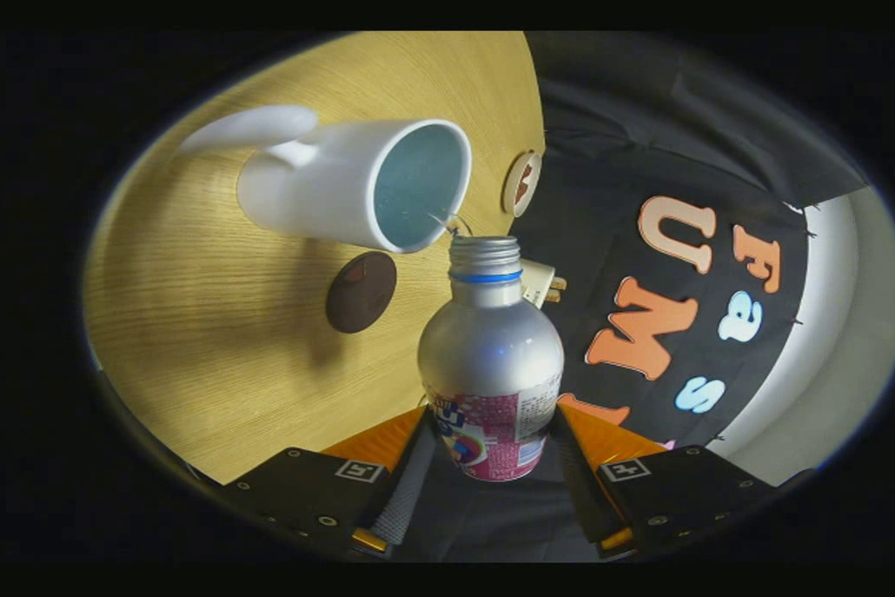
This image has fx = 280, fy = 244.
Distance of the silver bottle at (x=489, y=349) from the lens (centimeters)?
Answer: Approx. 10.4 cm.
How wide is the silver bottle at (x=489, y=349) where the fingers would close on it (centimeters)?
Answer: Approx. 6.3 cm.
which of the white mug at (x=357, y=186) and the dark round coaster at (x=361, y=291) does the camera see from farther away
Answer: The dark round coaster.
